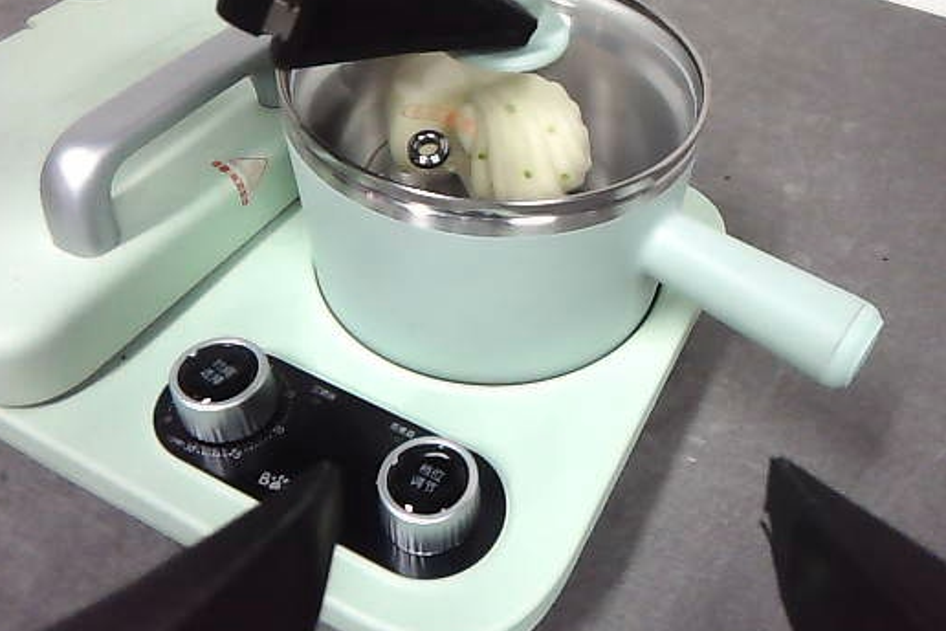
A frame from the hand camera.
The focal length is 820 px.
Direction to move the gripper sideways, toward the speckled twisted bun at [521, 129]: left.
Considering only the image's vertical axis, the way the steamer at [484, 265] lies from the speckled twisted bun at [521, 129] is down.
In image terms, to be aligned with the gripper, the steamer at [484, 265] must travel to the right.
